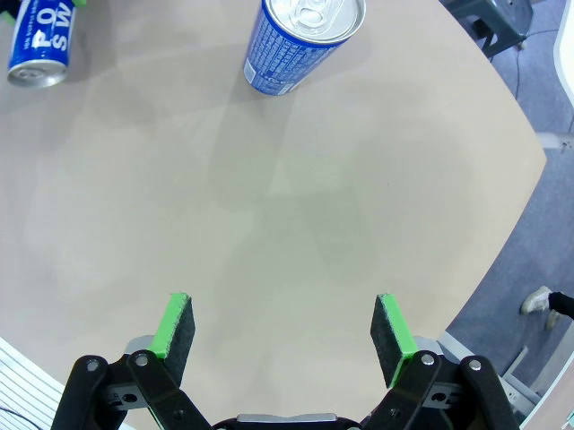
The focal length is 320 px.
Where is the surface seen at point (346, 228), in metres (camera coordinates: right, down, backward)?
(0.053, 0.007, -0.298)

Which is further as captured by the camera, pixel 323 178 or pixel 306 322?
pixel 306 322

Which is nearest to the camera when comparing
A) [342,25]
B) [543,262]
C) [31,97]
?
[342,25]

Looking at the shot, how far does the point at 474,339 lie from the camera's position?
1488 mm

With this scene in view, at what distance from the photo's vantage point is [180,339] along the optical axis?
10.8 centimetres

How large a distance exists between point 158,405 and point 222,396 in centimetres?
27.9

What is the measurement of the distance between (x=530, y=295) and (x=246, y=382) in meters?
1.960

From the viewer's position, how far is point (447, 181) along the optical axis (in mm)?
312

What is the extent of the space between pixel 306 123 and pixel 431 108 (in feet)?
0.445

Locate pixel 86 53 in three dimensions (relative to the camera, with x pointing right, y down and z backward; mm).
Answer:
(-181, -150, -220)

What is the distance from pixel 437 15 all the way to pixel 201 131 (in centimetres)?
28.0

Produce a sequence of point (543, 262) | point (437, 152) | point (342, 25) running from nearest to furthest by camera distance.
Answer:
1. point (342, 25)
2. point (437, 152)
3. point (543, 262)

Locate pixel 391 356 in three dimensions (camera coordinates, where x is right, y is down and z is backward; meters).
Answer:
(0.035, 0.047, -0.102)

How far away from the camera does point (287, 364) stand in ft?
1.026

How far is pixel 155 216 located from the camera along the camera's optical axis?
10.27 inches

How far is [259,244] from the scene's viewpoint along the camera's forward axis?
284 millimetres

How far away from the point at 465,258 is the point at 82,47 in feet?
1.489

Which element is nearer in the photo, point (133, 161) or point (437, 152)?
point (133, 161)

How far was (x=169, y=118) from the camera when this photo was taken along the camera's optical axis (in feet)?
0.815

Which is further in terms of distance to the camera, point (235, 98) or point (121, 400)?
point (235, 98)

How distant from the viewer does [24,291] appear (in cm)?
24.3

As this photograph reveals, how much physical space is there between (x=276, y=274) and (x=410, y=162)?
0.553 ft

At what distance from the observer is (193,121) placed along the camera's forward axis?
0.831 ft
